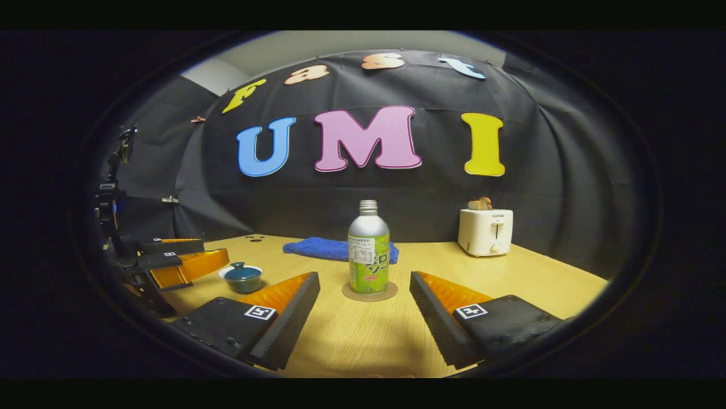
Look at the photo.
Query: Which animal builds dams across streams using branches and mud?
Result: Beavers build dams across streams using branches and mud.
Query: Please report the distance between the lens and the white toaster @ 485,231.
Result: 378 mm
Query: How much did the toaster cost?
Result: Can't tell from the photo.
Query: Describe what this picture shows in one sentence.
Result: A fisheye view from a gripper shows a green and silver bottle on a wooden table, with a toaster, a blue cloth and a small lidded cup nearby, and colorful letters on a black curtain behind.
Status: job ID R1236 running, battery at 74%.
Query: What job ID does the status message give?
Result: The job ID is R1236.
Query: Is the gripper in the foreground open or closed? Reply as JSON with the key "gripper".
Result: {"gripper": "open"}
